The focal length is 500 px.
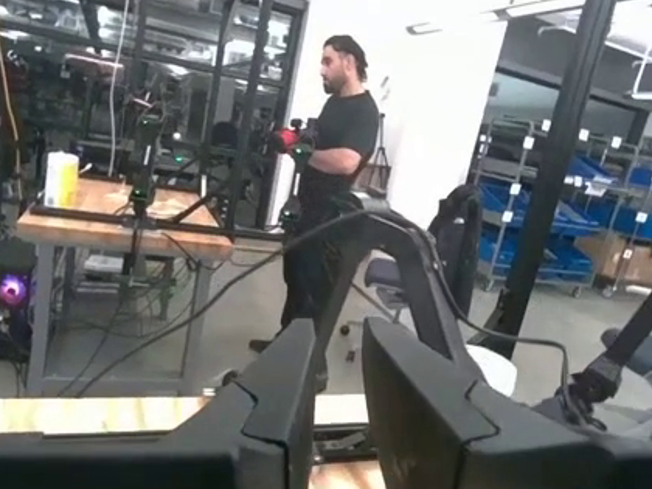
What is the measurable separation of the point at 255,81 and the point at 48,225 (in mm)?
909

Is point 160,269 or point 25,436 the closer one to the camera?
point 25,436

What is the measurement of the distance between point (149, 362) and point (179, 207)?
76.7cm

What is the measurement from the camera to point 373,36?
4.827 meters

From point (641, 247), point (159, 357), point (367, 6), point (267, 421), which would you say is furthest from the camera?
point (641, 247)

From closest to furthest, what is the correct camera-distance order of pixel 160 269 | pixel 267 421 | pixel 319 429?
1. pixel 267 421
2. pixel 319 429
3. pixel 160 269

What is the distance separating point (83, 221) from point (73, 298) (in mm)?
1035

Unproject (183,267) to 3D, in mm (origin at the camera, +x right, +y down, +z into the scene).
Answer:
(-924, 151, 3212)

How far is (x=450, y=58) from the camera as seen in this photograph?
4549 mm

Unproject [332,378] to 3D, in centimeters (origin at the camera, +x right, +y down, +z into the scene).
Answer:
(3.4, 75.7, 285.5)

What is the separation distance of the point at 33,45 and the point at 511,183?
4433mm

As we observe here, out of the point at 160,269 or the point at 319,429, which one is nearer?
the point at 319,429

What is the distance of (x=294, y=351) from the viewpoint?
8.7 centimetres

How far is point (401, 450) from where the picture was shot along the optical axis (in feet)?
0.262

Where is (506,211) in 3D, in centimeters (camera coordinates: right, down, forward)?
(176.6, -32.0, 504.9)

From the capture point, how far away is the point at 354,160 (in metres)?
2.090

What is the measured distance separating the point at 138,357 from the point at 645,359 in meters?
2.463

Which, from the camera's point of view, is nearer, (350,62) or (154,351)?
(350,62)

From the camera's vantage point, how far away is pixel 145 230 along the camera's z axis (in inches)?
70.85

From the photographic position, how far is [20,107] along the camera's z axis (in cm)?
378.9

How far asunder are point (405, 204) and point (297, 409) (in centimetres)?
507.7

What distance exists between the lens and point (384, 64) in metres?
4.918

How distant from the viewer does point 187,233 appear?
1.898 metres
